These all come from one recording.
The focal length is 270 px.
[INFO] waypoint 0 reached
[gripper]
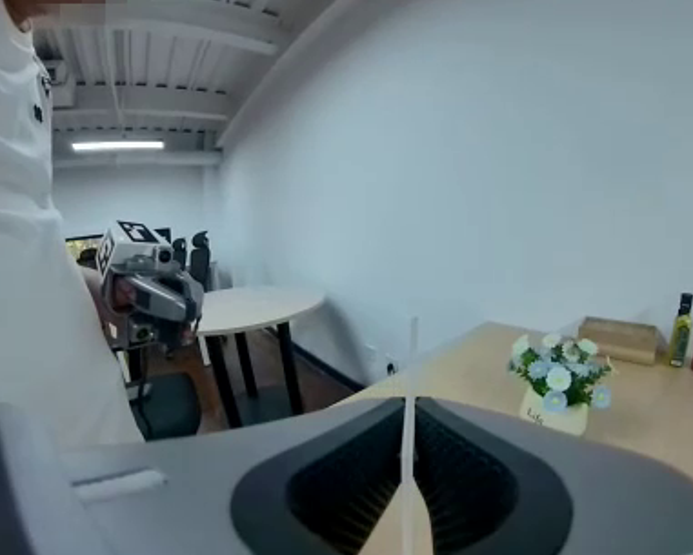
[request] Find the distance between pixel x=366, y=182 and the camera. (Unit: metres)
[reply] The distance between the lens and pixel x=366, y=182 is 1.52 m.
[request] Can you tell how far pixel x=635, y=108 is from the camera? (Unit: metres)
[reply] The distance between the camera and pixel x=635, y=108 comes out to 0.44 m.
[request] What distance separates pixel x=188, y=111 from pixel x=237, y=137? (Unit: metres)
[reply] Between pixel x=188, y=111 and pixel x=237, y=137, the distance is 0.87 m.
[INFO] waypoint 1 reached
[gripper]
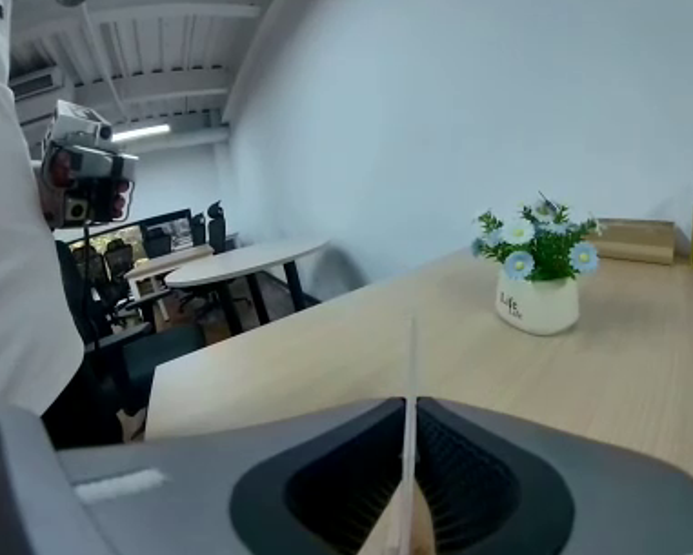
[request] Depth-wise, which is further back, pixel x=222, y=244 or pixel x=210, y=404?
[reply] Looking at pixel x=222, y=244 and pixel x=210, y=404, the one further back is pixel x=222, y=244.
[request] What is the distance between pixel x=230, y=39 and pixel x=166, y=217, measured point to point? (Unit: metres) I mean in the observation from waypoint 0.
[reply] distance from pixel x=230, y=39 to pixel x=166, y=217 is roughly 3.94 m
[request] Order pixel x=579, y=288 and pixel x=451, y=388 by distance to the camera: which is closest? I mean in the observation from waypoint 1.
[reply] Looking at pixel x=579, y=288 and pixel x=451, y=388, what sits nearer the lens is pixel x=451, y=388.
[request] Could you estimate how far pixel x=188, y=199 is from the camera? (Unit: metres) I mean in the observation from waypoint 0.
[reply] Pixel x=188, y=199 has a depth from the camera of 4.99 m.
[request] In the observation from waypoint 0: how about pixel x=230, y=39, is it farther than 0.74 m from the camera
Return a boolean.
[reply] true
